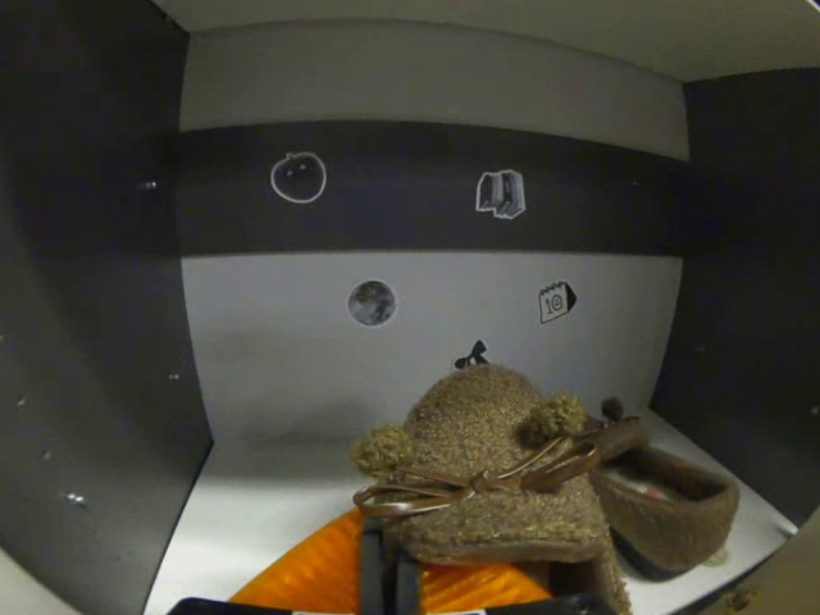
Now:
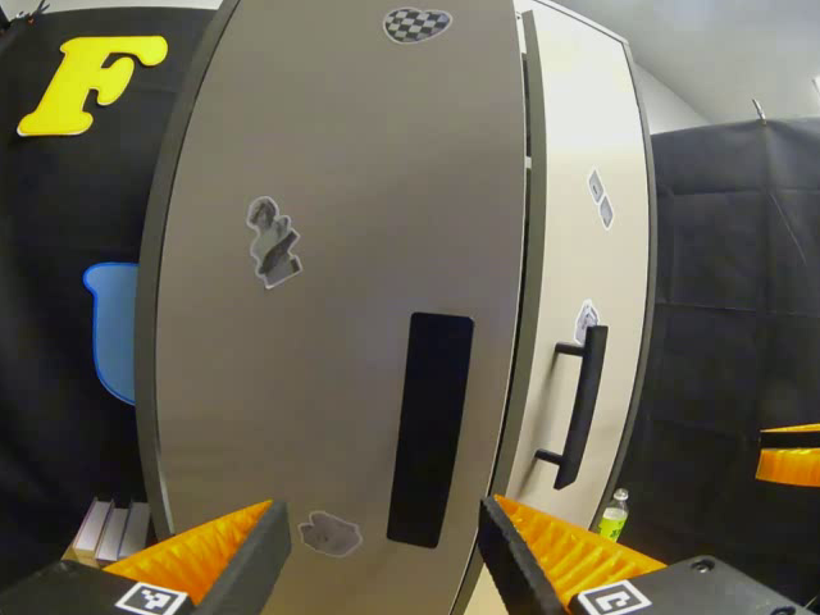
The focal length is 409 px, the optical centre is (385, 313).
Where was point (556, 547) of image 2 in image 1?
moved
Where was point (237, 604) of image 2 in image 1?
on the gripper
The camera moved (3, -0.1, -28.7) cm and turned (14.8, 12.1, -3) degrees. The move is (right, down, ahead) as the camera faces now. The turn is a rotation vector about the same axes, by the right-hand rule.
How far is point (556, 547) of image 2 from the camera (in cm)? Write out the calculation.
Same point in image 1: it moved, so can't triangulate
Depth by eye ≈ 9.6 cm
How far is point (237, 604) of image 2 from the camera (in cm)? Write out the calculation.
Same point in image 1: it moves with the camera, so can't triangulate
Depth by eye ≈ 7.9 cm
